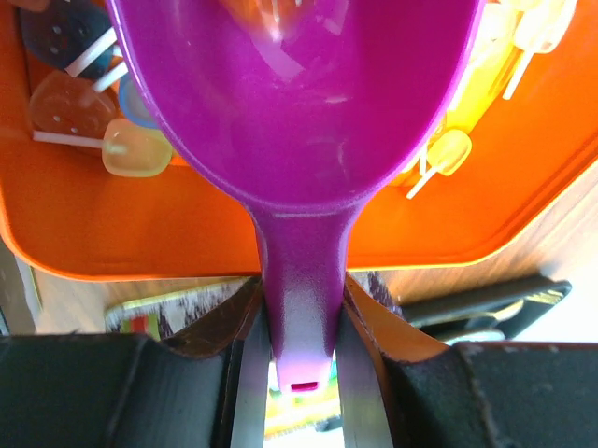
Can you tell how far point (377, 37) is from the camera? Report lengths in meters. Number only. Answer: 0.080
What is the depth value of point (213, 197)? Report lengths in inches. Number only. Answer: 6.2
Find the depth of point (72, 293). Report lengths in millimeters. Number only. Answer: 186
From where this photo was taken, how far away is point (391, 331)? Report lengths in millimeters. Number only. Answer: 87
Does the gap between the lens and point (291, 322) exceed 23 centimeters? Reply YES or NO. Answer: NO.
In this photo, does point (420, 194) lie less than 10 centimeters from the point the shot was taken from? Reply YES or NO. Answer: NO.
